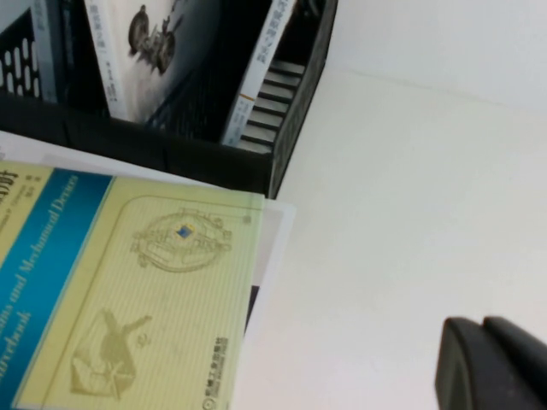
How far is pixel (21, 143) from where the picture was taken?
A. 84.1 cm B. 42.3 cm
B
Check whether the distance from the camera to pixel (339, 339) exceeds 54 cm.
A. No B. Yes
A
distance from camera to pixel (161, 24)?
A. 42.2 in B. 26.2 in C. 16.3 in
C
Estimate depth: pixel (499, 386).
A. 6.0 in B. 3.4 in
B
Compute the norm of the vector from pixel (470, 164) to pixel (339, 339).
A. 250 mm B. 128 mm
A
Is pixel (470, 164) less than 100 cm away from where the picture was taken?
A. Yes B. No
A
